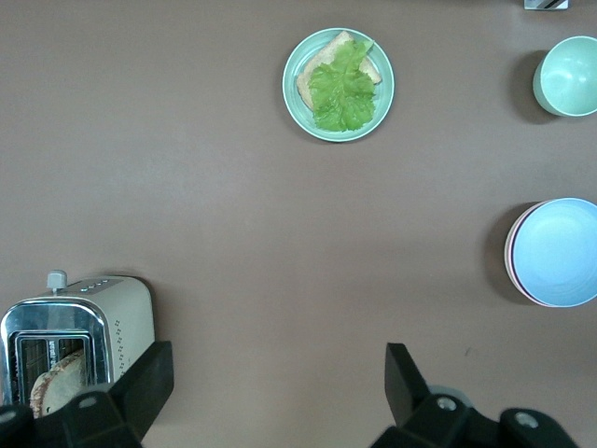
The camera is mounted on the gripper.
How far is pixel <456, 391> from where the picture was taken? (in inches) Use a full sentence.
The distance from the camera to pixel <456, 391> is 27.7 inches.
what's the real distance the blue plate at <559, 253> to pixel <456, 391>
(in inches) Use a full sentence.
The vector from the blue plate at <559, 253> to pixel <456, 391> has a length of 13.0 inches.
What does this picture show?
A toaster with bread in it, a plate holding bread and lettuce, a bowl and a stack of round dishes are on a plain surface, with black gripper parts at the bottom edge.
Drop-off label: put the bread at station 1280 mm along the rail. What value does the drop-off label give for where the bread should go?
The label gives 1280 mm.
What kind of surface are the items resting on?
They are resting on a plain, smooth greyish-brown tabletop.
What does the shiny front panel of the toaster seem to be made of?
It seems to be made of polished metal.
depth check: the blue plate at <559, 253> vs pixel <63, 383>, which is farther
Use a full sentence.
Of the blue plate at <559, 253> and pixel <63, 383>, the one sitting further away is the blue plate at <559, 253>.
